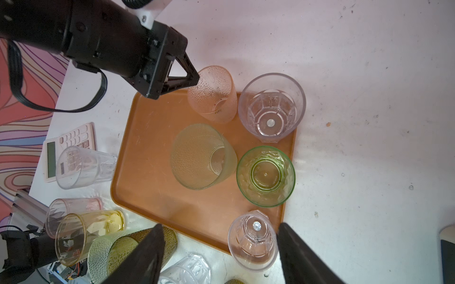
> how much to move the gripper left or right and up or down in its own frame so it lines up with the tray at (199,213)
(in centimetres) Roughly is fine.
left: 3, then down: 17
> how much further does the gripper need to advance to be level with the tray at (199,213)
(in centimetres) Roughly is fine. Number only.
15
